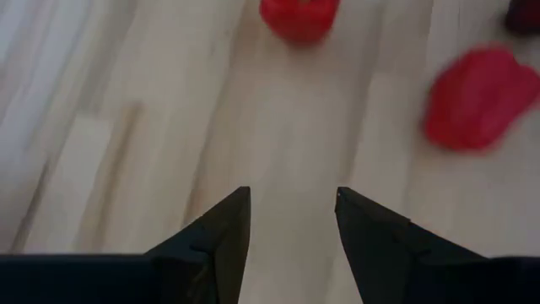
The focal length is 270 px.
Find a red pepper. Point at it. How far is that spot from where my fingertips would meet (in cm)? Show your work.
Where the fingertips would meet: at (297, 202), depth ≈ 11.0 cm
Red pepper: at (486, 89), depth ≈ 19.8 cm
Ahead = object depth − fingertip depth = 19.8 − 11.0 = 8.8 cm
Right of the fingertips ≈ 14.7 cm
Down from the fingertips ≈ -6.7 cm
Straight-line distance = √(ahead² + right² + down²) = √(8.8² + 14.7² + (-6.7)²) = 18.4 cm
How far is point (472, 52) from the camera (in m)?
0.201
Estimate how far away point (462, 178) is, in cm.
24.2
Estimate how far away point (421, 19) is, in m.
0.265
